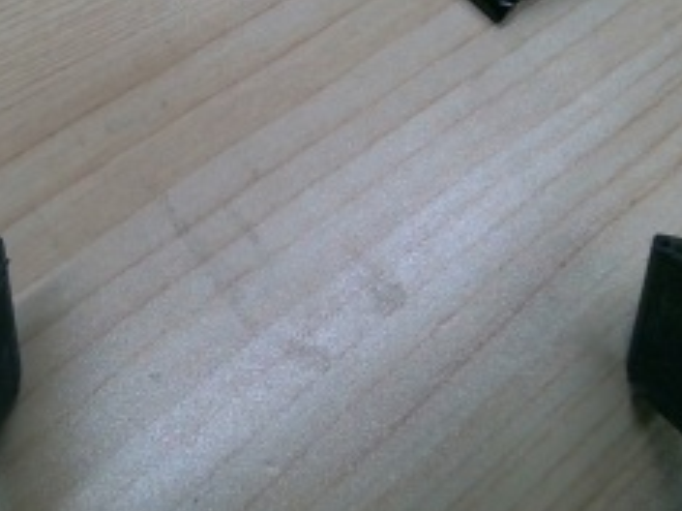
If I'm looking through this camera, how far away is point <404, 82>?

approximately 123 mm

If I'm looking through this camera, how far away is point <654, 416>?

approximately 102 mm

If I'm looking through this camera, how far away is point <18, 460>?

approximately 88 mm

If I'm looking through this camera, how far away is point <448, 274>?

approximately 108 mm

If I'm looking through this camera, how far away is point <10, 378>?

approximately 85 mm

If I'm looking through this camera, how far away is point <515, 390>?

approximately 101 mm

